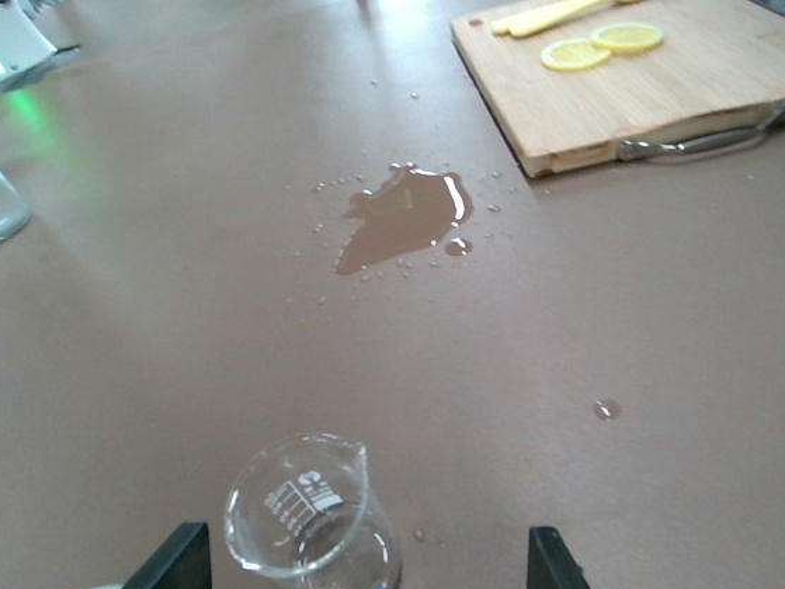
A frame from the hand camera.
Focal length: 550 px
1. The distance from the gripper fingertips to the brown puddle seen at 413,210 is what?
27cm.
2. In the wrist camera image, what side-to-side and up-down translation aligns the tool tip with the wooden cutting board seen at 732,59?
Right by 26cm, then up by 24cm.
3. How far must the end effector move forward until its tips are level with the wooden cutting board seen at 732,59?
27cm.
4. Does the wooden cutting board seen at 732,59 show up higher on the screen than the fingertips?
Yes.
